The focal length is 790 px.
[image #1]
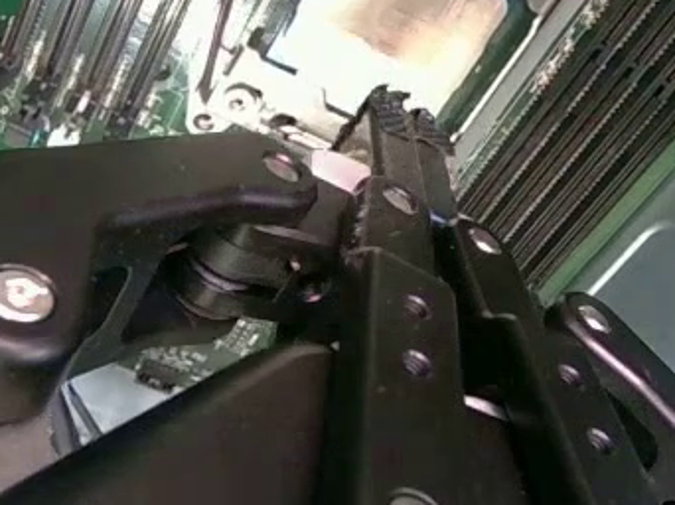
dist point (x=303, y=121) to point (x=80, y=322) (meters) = 0.131
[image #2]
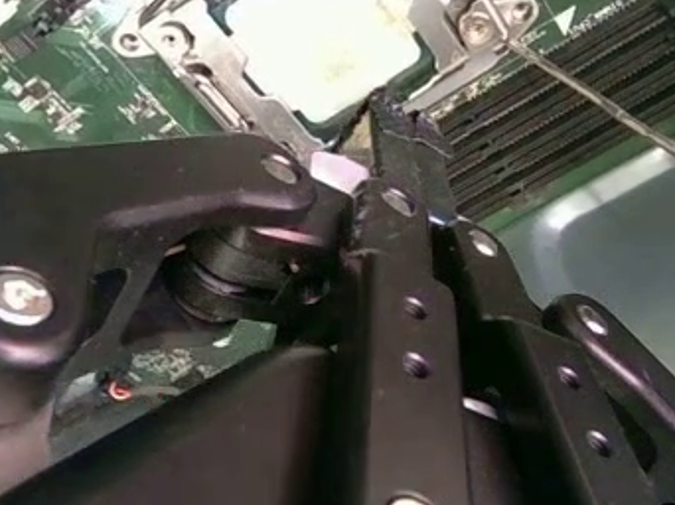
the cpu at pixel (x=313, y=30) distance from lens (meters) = 0.206
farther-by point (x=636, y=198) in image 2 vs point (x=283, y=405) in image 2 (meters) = 0.160
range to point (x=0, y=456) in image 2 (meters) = 0.067
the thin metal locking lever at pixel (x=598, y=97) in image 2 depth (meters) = 0.224
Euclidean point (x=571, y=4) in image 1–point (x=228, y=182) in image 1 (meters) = 0.116
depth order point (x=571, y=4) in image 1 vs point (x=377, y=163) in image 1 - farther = point (x=571, y=4) in image 1
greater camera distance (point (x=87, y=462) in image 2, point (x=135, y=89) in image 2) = point (x=135, y=89) in image 2
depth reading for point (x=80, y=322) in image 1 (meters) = 0.071
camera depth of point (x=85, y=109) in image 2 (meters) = 0.229
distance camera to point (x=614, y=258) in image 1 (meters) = 0.225
